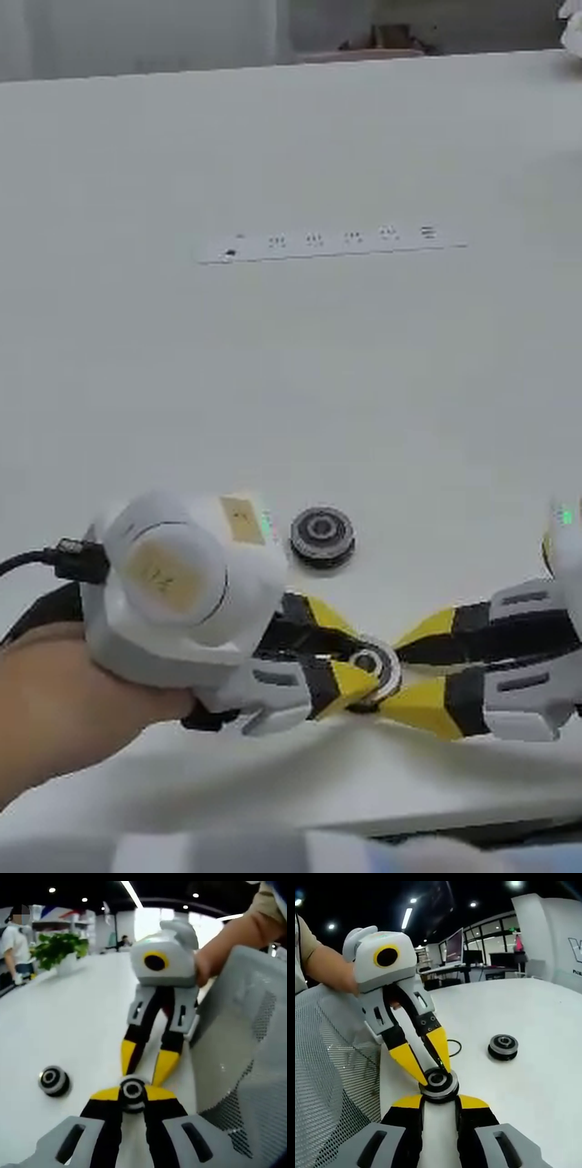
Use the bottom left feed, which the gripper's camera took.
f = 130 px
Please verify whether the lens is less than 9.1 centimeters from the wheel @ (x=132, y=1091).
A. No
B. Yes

A

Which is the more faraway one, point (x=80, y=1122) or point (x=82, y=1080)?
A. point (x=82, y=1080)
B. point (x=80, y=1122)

A

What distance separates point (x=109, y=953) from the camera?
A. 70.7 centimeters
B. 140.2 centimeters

B

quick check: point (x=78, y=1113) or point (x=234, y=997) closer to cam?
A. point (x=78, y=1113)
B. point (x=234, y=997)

A

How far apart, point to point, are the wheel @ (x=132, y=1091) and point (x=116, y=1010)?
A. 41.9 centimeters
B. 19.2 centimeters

B

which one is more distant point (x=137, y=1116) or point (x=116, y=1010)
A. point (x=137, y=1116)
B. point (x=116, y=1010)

B

